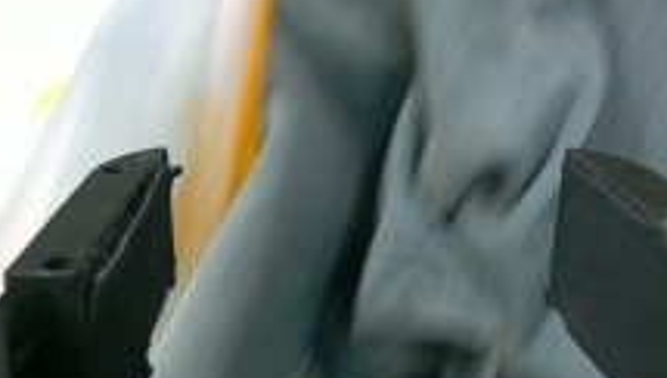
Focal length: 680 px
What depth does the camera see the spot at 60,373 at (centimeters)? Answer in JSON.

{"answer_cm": 6.7}

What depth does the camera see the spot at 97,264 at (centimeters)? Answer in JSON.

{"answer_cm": 6.9}

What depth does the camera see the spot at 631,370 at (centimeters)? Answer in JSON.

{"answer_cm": 8.7}

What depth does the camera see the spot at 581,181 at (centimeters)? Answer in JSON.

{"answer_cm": 9.7}

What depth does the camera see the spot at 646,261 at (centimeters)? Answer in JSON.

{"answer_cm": 8.2}

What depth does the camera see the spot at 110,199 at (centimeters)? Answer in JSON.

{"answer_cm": 8.0}

